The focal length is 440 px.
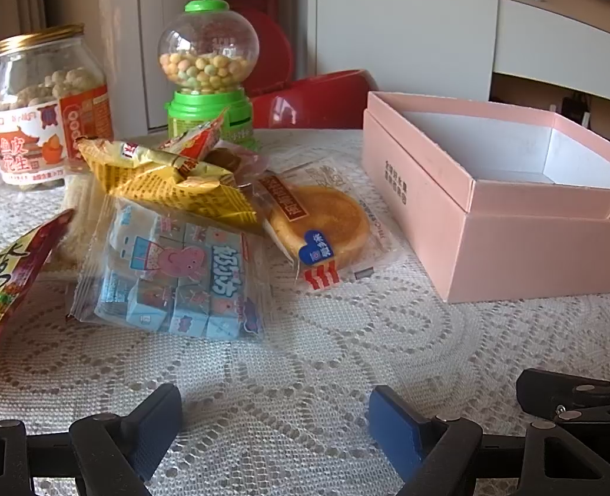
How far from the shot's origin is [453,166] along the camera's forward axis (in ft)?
0.661

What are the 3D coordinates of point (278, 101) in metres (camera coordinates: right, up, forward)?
(-0.039, 0.228, 0.659)

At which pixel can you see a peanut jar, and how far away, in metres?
[50, 106], 0.308 metres

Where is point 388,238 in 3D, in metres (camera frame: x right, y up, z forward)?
(0.052, 0.006, 0.271)

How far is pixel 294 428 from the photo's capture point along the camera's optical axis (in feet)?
0.488

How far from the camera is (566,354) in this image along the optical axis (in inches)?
7.26

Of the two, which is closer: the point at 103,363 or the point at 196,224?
the point at 103,363

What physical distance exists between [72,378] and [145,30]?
0.694 meters

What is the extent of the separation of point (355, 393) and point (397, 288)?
0.076 meters

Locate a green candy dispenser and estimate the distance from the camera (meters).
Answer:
(209,73), 0.330 meters

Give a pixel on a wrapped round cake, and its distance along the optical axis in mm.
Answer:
(321, 227), 236 mm

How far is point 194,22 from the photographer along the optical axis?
0.321m

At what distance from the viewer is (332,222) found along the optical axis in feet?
0.784

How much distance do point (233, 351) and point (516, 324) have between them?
0.457ft

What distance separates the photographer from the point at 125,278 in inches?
6.68

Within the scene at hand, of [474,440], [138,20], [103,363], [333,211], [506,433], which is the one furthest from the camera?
[138,20]

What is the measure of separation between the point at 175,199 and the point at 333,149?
242mm

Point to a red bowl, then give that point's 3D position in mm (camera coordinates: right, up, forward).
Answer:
(318, 91), at (23, 238, 641)

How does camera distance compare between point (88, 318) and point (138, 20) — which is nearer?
point (88, 318)

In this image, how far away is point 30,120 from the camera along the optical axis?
30.5 cm

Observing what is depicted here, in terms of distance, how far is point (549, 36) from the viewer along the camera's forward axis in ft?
2.960

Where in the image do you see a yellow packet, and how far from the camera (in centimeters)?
(165, 179), 20.2 centimeters
